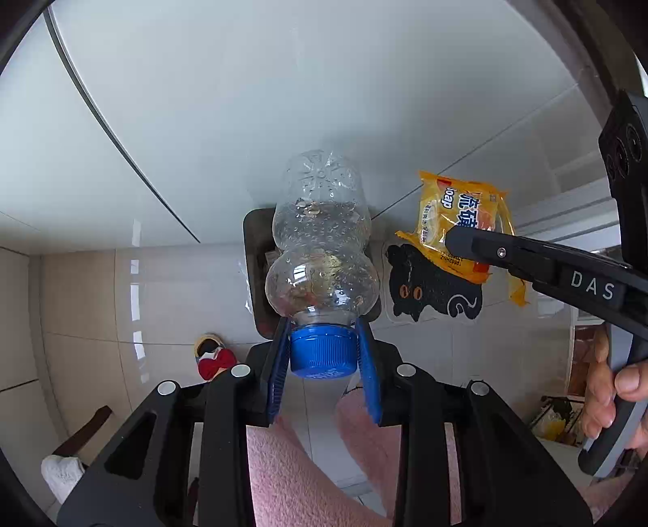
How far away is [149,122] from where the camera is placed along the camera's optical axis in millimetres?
147

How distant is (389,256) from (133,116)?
0.798m

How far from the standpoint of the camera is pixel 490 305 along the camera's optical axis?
0.944 meters

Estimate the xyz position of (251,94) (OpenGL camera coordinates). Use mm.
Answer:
(-54, 124, -149)

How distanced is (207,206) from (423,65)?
35.2cm

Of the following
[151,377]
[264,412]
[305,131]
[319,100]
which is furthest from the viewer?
[151,377]

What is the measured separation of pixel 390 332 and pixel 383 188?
57.4cm

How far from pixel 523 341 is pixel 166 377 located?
5.379ft

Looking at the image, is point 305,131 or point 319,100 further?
point 305,131

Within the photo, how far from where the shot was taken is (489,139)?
0.207 m

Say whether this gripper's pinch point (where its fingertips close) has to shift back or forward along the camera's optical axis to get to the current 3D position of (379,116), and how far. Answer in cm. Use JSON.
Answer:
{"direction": "forward", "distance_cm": 5.8}

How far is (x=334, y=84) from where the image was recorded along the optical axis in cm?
14.9

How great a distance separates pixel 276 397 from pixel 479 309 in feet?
3.606

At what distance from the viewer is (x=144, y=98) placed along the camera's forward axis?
11.9 cm

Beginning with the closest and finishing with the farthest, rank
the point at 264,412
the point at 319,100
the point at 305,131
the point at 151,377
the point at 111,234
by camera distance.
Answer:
the point at 264,412
the point at 319,100
the point at 305,131
the point at 111,234
the point at 151,377

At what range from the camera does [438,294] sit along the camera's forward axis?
86.3 cm

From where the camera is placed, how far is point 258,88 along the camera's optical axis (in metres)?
0.145

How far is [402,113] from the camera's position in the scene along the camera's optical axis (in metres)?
0.182

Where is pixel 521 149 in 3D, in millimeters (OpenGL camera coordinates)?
(247, 139, -216)

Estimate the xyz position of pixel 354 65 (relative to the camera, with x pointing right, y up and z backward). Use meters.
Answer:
(0.021, 0.132, -0.130)

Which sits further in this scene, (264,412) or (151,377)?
(151,377)

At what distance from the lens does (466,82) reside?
0.132m

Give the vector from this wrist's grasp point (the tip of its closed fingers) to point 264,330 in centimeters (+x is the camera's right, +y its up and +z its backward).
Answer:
(-8.4, -6.4, -20.5)

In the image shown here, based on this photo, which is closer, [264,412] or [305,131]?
[264,412]

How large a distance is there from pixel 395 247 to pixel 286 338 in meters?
0.785

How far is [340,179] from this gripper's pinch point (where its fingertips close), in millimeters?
88

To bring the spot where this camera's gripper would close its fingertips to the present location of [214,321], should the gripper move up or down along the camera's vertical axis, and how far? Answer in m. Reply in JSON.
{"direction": "down", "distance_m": 0.137}
